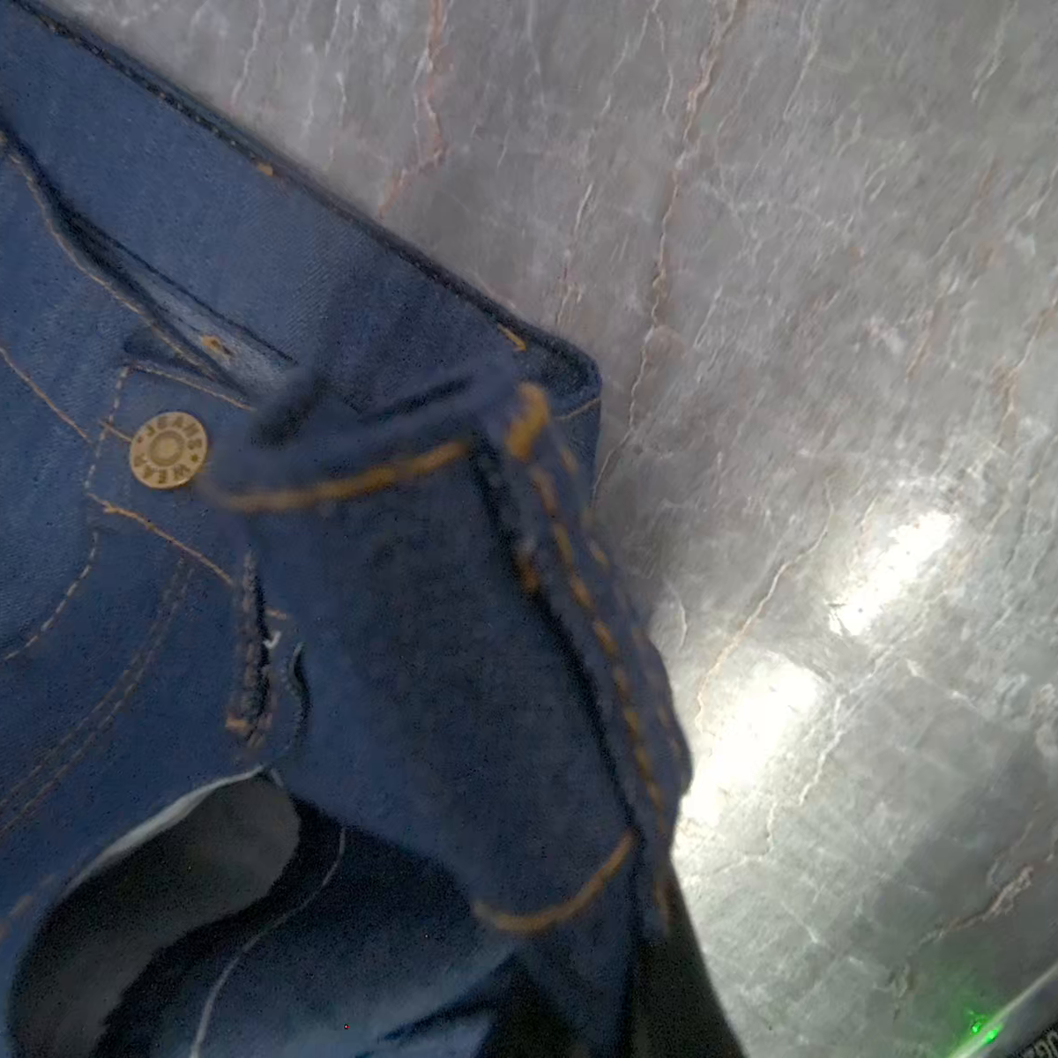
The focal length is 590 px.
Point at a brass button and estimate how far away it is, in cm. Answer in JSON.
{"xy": [168, 450], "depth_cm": 15.9}
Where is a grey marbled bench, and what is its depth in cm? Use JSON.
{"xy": [1034, 367], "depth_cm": 13.3}
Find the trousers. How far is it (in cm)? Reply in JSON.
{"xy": [26, 566], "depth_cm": 16.6}
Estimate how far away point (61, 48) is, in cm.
15.2
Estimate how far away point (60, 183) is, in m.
0.16
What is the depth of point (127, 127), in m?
0.15
